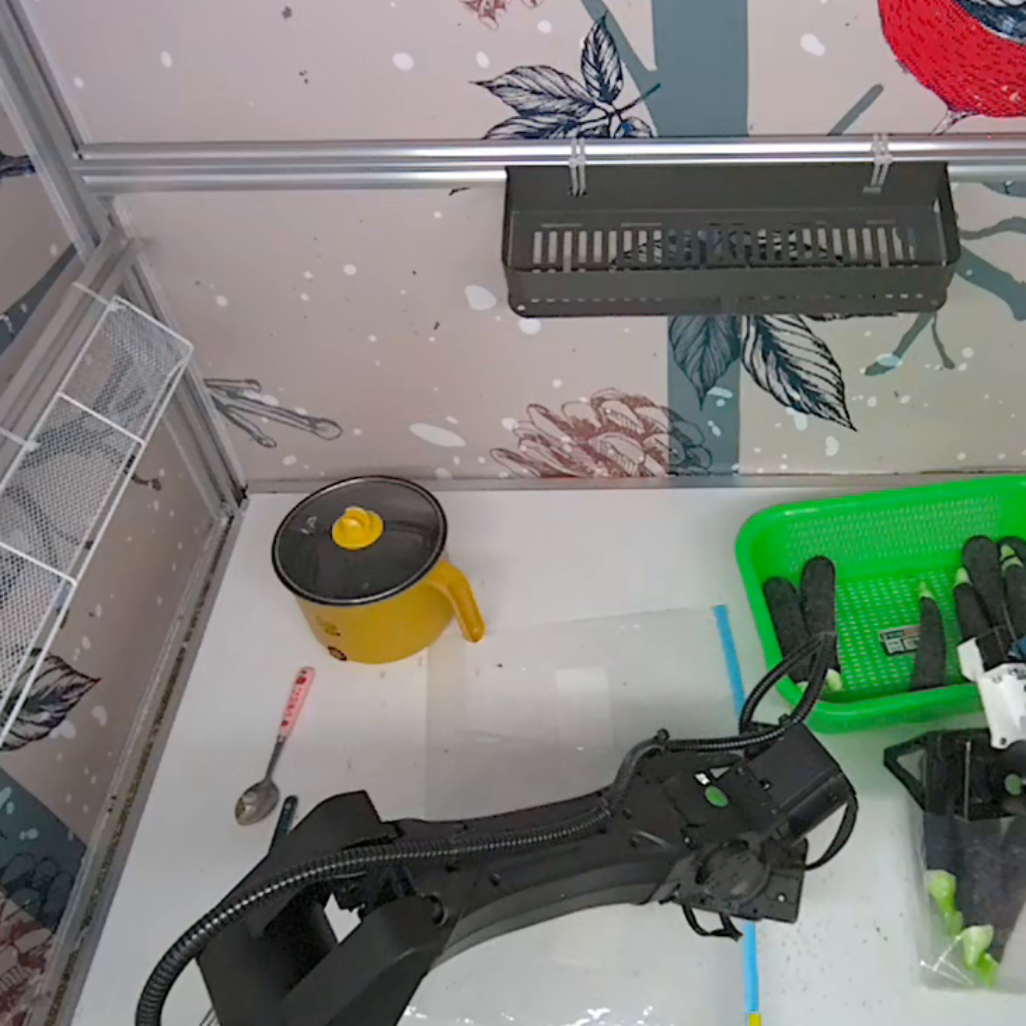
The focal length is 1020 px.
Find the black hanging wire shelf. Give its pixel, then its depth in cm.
(655, 243), 108.3 cm
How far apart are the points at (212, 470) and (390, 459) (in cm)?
21.0
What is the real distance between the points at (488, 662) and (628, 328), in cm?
39.6
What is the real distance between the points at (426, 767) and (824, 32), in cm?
76.4
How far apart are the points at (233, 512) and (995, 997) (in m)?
1.003
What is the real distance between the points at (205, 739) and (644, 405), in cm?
59.8
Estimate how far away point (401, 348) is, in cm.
112.3
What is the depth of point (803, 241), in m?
1.083
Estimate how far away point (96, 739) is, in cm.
101.6
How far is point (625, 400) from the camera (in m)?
1.203
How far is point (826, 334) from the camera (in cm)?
113.6
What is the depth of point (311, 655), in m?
1.080
